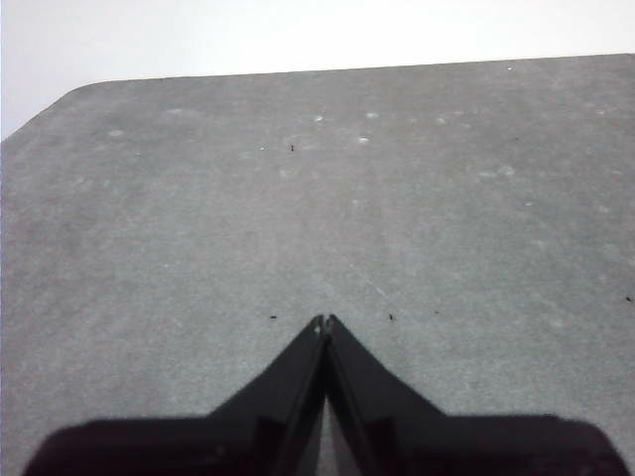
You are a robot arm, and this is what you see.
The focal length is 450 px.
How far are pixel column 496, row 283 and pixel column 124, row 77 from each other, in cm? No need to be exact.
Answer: 65 cm
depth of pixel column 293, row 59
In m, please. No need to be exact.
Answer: 0.70 m
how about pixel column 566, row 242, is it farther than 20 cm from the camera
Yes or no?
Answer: yes
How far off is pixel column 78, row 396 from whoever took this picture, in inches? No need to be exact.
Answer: 10 in
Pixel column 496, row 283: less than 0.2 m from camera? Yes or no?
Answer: no
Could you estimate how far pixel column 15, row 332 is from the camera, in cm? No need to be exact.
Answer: 28 cm
